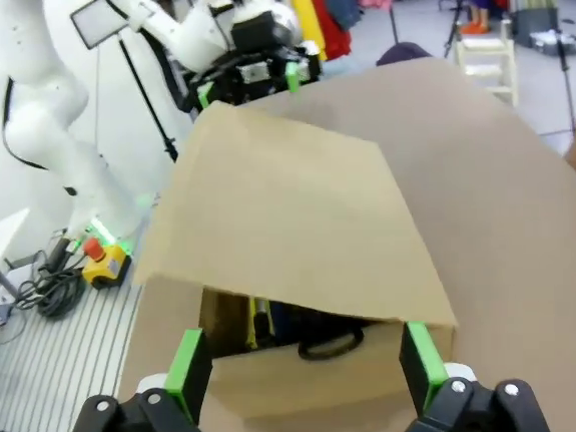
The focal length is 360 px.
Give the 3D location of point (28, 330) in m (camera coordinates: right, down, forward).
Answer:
(-0.607, 0.259, 0.660)

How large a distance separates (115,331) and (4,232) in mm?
670

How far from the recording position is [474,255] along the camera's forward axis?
0.334 m

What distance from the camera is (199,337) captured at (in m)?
0.128

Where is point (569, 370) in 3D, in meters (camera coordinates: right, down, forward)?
(0.229, 0.125, 0.211)

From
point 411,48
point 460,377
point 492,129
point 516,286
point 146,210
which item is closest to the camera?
point 460,377

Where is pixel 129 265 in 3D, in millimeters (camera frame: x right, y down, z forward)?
(-338, 102, 717)

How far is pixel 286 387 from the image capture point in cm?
24.0

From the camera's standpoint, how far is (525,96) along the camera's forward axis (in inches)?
81.75

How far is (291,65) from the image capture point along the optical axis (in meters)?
0.353

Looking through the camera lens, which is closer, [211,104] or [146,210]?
[211,104]

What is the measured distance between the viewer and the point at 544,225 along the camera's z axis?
1.072 feet

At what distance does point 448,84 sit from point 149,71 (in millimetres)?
1297

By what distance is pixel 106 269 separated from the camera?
2.150ft

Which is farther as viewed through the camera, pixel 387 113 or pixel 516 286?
pixel 387 113

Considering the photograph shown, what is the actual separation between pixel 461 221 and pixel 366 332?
0.225m

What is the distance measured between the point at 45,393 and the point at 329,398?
58.5 cm

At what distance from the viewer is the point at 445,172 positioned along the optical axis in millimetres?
442

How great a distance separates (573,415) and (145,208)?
90.2 centimetres

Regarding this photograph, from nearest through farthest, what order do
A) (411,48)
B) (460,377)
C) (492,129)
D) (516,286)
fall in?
(460,377) < (516,286) < (492,129) < (411,48)

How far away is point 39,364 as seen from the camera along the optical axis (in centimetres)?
57.2

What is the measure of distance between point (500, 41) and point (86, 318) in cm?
262.2
